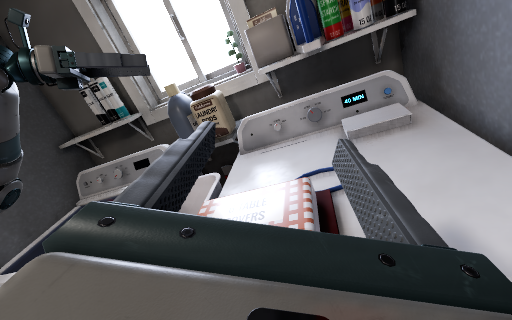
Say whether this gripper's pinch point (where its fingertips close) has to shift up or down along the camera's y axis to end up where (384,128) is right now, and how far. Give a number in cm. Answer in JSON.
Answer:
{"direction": "up", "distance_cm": 8.0}

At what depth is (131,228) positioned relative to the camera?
7.1cm

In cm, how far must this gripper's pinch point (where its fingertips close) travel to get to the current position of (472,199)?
42.5

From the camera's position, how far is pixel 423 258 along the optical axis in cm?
7.3

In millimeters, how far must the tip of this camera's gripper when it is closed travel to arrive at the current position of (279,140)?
739

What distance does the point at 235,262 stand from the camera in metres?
0.064

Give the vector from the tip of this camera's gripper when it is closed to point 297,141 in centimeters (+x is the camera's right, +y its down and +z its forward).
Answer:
(13.7, -5.4, 69.7)

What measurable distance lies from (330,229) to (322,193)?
0.113 metres

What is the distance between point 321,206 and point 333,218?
0.047 meters

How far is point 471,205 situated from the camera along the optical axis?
1.355ft

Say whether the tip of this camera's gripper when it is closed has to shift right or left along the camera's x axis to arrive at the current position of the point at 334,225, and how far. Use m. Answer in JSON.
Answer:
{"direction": "right", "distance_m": 0.131}

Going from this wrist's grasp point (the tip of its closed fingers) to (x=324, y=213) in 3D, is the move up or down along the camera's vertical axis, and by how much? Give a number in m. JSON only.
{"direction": "down", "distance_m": 0.122}

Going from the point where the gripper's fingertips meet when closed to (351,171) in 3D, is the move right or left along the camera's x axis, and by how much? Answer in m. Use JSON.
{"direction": "right", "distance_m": 0.047}

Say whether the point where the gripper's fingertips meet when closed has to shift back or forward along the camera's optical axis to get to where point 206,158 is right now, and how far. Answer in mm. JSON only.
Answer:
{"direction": "back", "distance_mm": 22}

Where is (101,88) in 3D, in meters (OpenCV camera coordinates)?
(-0.749, -0.346, 1.188)

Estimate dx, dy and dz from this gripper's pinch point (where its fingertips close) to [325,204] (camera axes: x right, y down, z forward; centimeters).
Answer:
(13.1, 10.8, 31.0)

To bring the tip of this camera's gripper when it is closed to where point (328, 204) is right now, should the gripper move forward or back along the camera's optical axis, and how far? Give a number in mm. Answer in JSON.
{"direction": "forward", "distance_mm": 306}

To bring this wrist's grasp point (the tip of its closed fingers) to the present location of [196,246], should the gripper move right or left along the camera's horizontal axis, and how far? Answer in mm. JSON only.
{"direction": "left", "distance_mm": 32}

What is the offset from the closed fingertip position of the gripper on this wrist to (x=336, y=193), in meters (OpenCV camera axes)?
(0.171, 0.092, 0.362)

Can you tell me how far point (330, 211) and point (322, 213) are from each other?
0.016 metres
